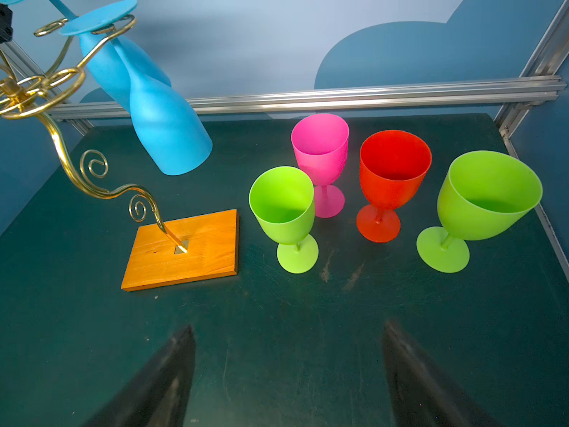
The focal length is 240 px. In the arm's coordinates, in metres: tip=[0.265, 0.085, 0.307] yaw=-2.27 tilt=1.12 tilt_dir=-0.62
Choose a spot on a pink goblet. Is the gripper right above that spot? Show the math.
Pink goblet: pixel (320, 133)
Spot straight below the gripper: (318, 375)
Gap right in the picture ~ 0.040 m
Gap up in the picture ~ 0.297 m
Picture right, in the arm's axes = (cos(yaw), sin(yaw)) = (cos(-2.27), sin(-2.27)) = (-0.644, -0.765)
Picture up, in the arm's axes = (-sin(yaw), cos(yaw)) = (0.765, -0.644)
Move = gap right * picture right + gap up * picture up = 0.040 * (-0.644, -0.765) + 0.297 * (0.765, -0.644) = (0.201, -0.222) m
New position = tip + move = (0.265, 0.085) + (0.201, -0.222) = (0.466, -0.137) m
Length of the move = sqrt(0.201**2 + (-0.222)**2) = 0.299 m
Lined up (within 0.02 m)? 0.299 >= 0.02, so no
